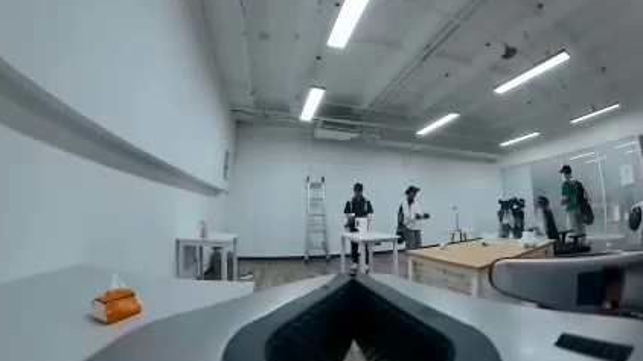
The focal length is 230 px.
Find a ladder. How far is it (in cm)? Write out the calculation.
Position in the image: (314, 188)
Endpoints: (317, 182), (317, 250)
Span in the image = 250 − 182 = 68 px
Physical span ≈ 158.8 cm
Depth = focal length × physical span ÷ span in the image = 230 × 158.8 ÷ 68 = 537.1 cm
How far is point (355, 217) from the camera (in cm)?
393.5
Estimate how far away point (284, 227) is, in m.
4.842
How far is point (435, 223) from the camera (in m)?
6.156
